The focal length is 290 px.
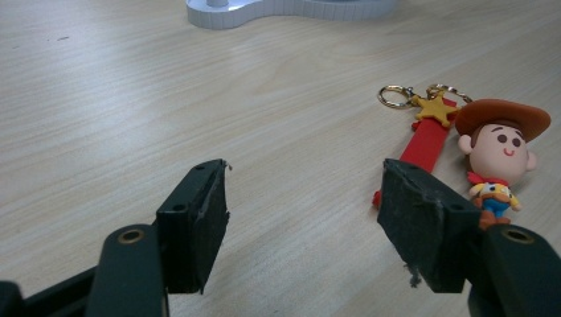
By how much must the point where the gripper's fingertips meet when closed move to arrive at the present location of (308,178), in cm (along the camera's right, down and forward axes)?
(0.5, 0.3, 3.4)

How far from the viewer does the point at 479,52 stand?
25.6 cm

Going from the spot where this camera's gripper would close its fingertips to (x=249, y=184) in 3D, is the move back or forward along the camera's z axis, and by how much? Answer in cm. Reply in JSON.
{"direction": "forward", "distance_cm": 3.0}

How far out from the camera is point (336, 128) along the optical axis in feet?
0.574

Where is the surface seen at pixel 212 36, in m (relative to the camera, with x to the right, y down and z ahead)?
(-0.060, -0.107, 0.250)

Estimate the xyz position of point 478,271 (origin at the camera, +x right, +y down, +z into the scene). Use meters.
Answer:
(0.042, 0.024, 0.061)

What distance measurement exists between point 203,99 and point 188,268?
5.51 inches

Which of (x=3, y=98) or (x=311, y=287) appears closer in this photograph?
(x=311, y=287)

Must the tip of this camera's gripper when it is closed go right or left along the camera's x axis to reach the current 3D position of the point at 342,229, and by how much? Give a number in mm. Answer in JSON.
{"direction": "right", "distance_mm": 18}

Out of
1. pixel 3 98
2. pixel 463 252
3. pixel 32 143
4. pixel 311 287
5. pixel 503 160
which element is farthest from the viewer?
pixel 3 98

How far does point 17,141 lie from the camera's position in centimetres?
15.5

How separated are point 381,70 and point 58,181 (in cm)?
22.1

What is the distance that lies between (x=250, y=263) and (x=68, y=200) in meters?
0.091

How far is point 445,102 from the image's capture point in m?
0.185

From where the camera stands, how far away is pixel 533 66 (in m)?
0.242

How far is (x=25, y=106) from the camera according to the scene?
0.574ft

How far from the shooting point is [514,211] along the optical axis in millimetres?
140

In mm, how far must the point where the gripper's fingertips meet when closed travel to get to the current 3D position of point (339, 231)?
34

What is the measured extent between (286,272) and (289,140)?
0.076 m

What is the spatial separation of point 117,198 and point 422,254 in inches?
5.04

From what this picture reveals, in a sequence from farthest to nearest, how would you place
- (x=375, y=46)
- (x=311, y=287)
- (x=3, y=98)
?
(x=375, y=46) → (x=3, y=98) → (x=311, y=287)

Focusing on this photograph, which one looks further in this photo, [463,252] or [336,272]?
[336,272]

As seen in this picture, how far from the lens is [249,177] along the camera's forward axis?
0.147 meters

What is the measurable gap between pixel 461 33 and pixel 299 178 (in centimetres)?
25.2

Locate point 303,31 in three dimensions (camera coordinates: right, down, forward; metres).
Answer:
(0.021, -0.119, 0.266)

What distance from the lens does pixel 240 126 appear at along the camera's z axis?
0.172 meters

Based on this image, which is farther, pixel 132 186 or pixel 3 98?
pixel 3 98
